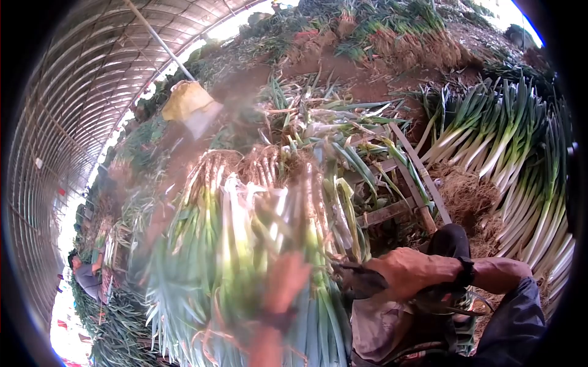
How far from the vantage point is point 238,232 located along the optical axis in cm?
51.0

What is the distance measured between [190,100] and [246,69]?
54.33 inches

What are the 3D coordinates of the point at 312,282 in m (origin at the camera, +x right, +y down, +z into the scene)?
(0.046, 0.231, 0.439)

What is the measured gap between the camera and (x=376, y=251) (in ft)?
2.526

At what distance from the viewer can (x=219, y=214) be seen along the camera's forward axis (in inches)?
23.10

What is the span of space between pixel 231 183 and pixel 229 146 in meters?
0.700

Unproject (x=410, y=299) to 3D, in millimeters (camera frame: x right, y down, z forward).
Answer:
(214, 199, 257)

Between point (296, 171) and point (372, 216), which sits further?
point (296, 171)

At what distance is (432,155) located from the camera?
0.712 metres

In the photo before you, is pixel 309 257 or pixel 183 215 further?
pixel 183 215

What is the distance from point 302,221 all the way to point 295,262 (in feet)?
0.637

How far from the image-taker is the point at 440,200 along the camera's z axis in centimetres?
47.8

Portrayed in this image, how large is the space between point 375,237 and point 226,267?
0.648 meters

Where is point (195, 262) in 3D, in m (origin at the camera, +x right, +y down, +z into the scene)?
(-0.287, 0.210, 0.469)

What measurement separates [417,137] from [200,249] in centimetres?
112.8

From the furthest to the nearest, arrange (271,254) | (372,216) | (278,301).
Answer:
(372,216) → (271,254) → (278,301)

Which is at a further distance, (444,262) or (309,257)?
(309,257)

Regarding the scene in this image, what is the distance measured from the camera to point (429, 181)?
1.722ft

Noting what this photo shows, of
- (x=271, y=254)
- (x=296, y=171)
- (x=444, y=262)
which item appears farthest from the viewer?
(x=296, y=171)

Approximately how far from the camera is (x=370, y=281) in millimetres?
280

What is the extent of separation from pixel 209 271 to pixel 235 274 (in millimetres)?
91

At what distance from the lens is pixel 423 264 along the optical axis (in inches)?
9.52

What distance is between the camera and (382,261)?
275mm
